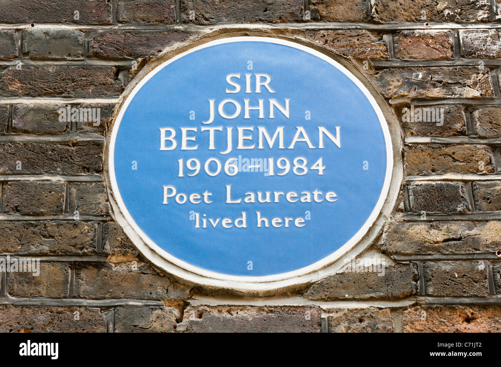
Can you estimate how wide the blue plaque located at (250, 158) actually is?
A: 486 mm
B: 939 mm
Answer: A
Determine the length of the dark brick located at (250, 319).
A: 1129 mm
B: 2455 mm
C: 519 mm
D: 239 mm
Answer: D
